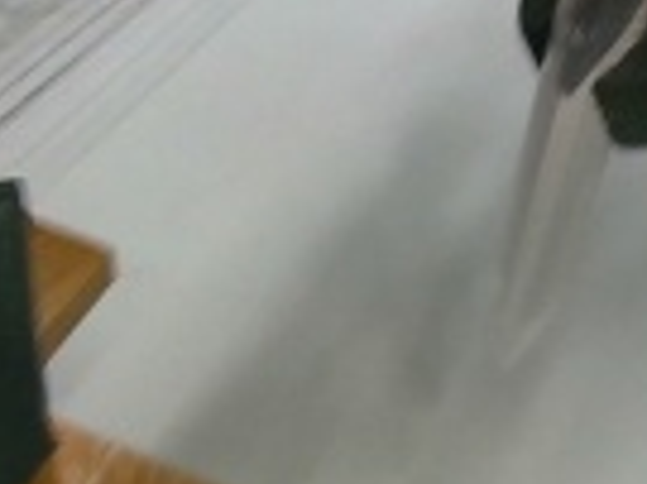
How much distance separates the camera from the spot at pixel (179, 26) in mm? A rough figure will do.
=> about 397 millimetres
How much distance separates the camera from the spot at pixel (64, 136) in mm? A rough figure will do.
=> about 349 millimetres
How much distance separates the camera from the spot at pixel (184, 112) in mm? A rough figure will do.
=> about 362 millimetres
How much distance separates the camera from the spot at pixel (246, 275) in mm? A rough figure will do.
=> about 313 millimetres
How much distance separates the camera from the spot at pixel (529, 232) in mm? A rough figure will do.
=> about 210 millimetres
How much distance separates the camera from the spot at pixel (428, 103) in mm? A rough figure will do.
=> about 377 millimetres
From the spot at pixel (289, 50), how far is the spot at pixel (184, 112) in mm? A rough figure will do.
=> about 53 millimetres
